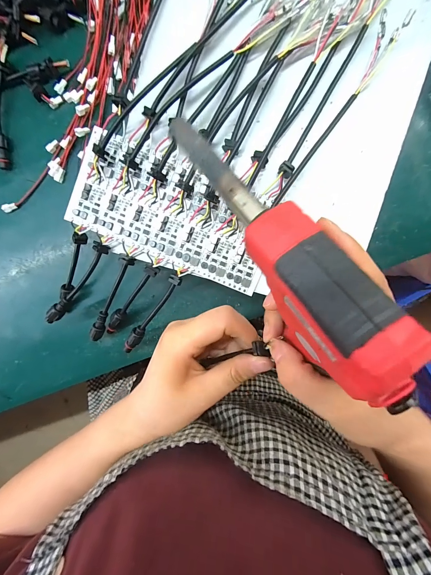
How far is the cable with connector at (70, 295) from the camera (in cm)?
23.5
